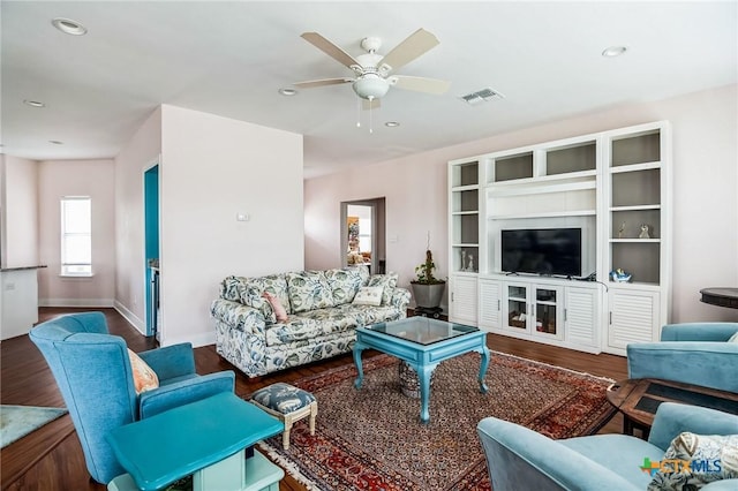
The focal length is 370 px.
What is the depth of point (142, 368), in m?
1.95
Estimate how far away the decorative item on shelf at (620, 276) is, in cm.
420.3
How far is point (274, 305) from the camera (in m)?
3.79
